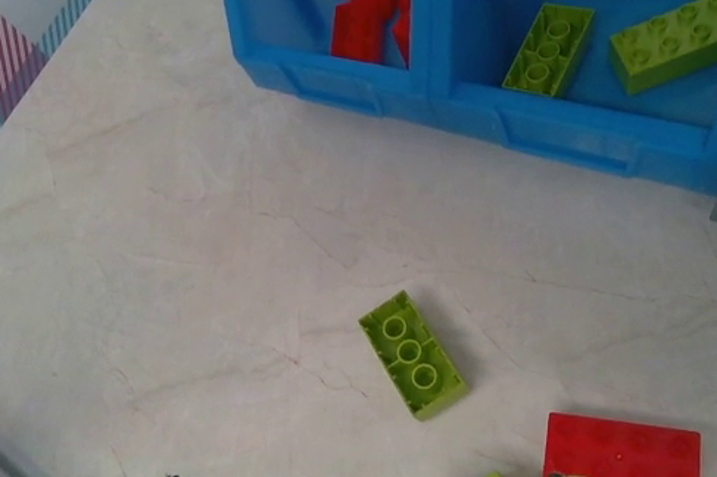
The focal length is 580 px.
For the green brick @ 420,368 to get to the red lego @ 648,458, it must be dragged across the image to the right.
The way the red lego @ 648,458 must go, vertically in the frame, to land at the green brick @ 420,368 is up.
